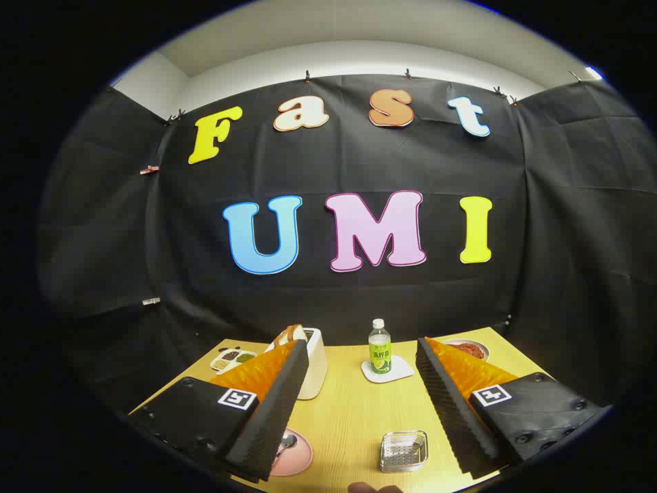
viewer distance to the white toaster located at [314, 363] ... 51 cm.
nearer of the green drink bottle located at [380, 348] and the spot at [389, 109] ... The green drink bottle located at [380, 348].
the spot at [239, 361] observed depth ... 66 cm.
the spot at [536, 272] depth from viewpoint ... 65 cm.
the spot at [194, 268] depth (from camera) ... 88 cm.
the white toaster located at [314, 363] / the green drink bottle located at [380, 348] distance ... 18 cm.
